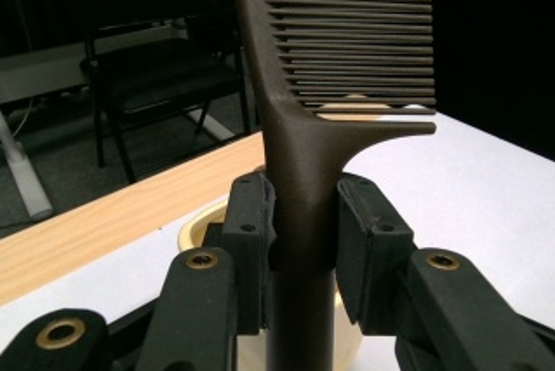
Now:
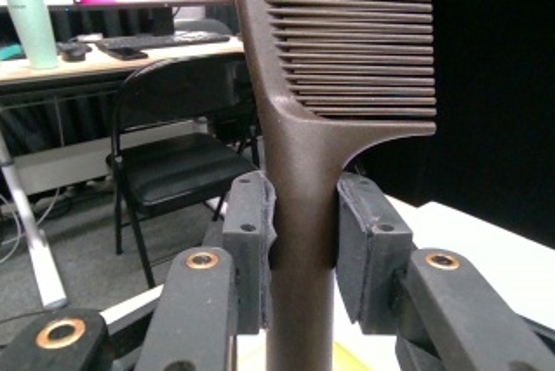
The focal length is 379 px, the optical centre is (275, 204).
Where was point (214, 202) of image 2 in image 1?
[197, 114]
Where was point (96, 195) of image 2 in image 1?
[73, 108]
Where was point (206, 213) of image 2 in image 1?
[188, 126]
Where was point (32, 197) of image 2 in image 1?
[4, 107]
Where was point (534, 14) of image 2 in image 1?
out of view
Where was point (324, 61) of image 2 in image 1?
moved
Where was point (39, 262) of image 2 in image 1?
[19, 174]
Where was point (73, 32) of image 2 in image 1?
out of view
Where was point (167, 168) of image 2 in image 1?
[147, 75]
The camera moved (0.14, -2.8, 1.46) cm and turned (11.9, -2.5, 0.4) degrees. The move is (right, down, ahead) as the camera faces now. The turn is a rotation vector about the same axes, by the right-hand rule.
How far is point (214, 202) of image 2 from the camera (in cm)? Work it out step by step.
Same point in image 1: (197, 114)
Lens distortion: small
With the camera's turn undone = (197, 114) rotated by (-11.9, 2.5, -0.4) degrees = (216, 195)
Shift in y = 195 - 202 = -7 px, too small to triangulate
Depth by eye ≈ 175.6 cm
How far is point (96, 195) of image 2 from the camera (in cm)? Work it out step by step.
Same point in image 1: (73, 108)
Lens distortion: small
With the camera's turn undone = (73, 108) rotated by (-11.9, 2.5, -0.4) degrees = (99, 191)
Shift in y = 191 - 195 = -4 px, too small to triangulate
Depth by eye ≈ 188.0 cm
